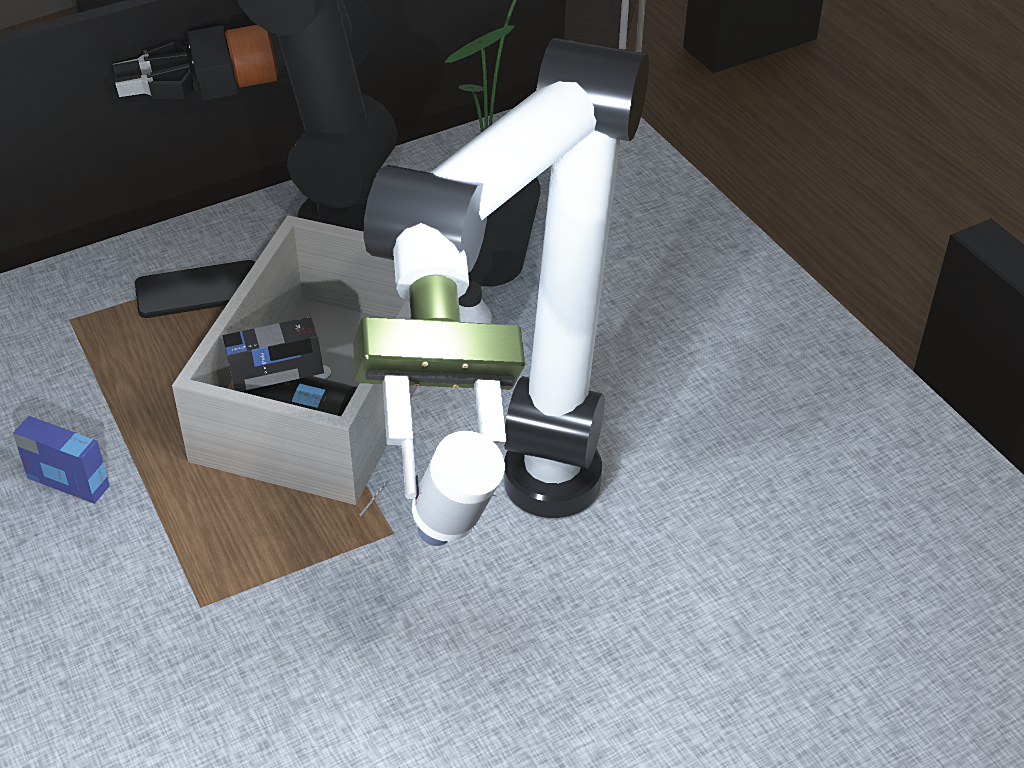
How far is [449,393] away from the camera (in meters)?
1.778

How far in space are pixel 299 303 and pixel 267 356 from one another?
0.256 m

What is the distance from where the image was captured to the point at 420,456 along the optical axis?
1708mm

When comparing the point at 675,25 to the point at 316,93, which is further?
the point at 675,25

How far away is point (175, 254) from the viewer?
6.397ft

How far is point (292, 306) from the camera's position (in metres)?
1.860

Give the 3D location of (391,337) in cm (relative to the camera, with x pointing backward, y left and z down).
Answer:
(-125.0, 9.8, -3.8)

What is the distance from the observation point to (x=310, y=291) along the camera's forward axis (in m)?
1.873

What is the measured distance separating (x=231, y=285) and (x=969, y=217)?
6.463 ft

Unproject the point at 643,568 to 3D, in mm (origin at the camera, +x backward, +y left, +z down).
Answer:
(-1599, -137, 193)

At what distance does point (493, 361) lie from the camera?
4.150 ft

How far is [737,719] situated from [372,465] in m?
0.485

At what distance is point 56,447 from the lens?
5.289 ft

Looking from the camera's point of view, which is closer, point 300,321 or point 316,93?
point 300,321

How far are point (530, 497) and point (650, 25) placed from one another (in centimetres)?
247.2

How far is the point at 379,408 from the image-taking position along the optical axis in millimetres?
1659

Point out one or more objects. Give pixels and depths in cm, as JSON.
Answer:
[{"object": "box", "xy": [273, 354], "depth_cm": 163.4}]

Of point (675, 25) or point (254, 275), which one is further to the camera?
point (675, 25)
